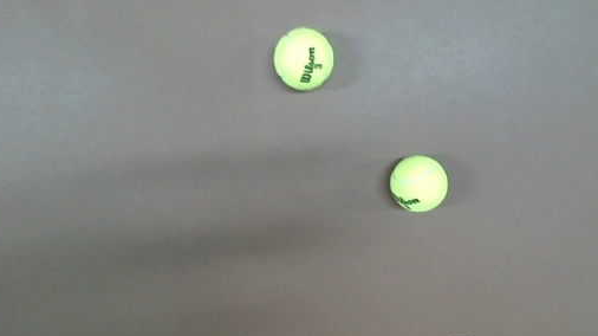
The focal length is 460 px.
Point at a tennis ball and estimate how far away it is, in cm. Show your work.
Location: (304, 60)
Endpoints: (282, 37), (324, 79)
Size in pixels = √((324 − 282)² + (79 − 37)²) = 59 px
Real size ≈ 6.5 cm
Depth = focal length × real size ÷ size in pixels = 460 × 6.5 ÷ 59 = 50.7 cm
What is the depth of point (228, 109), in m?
0.574
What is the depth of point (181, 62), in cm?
56.5
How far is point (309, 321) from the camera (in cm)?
62.2
